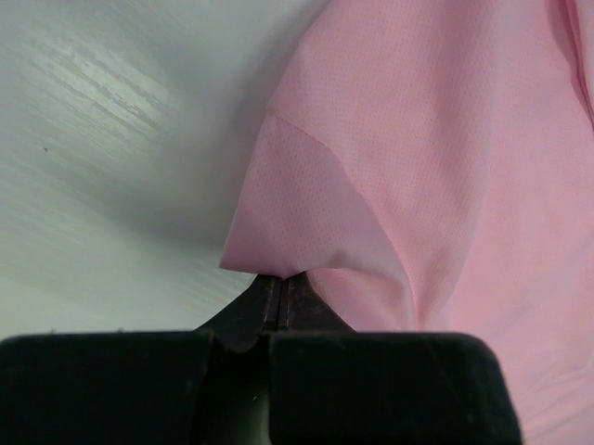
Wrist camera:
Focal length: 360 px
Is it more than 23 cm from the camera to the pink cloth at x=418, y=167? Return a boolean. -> False
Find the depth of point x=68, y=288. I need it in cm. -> Around 14.6 cm
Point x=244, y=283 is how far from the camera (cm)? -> Around 15.9 cm
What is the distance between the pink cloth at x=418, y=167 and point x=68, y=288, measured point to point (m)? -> Around 0.149 m
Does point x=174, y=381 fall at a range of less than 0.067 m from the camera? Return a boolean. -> True
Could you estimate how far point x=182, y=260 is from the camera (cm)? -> Around 14.7 cm
